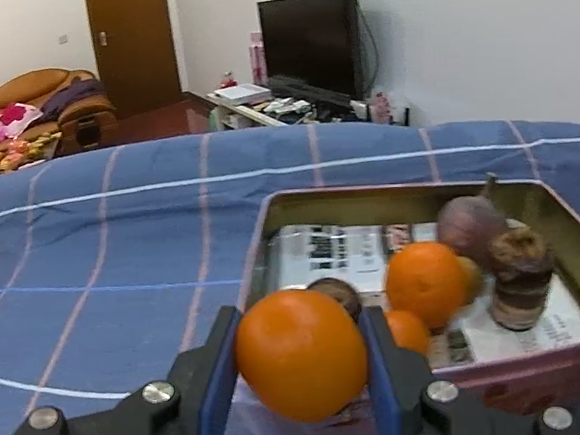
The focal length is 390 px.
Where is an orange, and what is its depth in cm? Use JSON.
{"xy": [302, 355], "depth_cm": 9.3}
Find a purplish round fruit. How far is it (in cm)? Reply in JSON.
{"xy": [472, 221], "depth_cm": 21.9}
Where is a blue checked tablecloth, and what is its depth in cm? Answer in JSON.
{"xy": [87, 230], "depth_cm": 30.0}
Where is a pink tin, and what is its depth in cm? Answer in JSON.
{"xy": [555, 362], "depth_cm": 12.7}
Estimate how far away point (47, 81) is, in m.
3.012
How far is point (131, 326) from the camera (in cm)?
22.6
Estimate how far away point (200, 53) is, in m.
3.443
